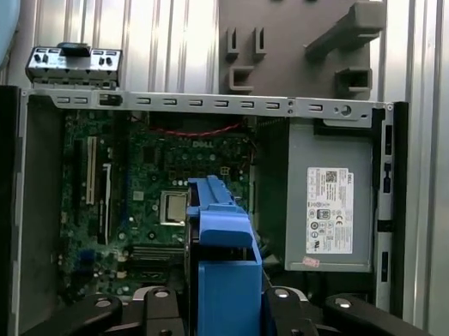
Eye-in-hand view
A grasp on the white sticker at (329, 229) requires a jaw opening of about 0.041 metres.
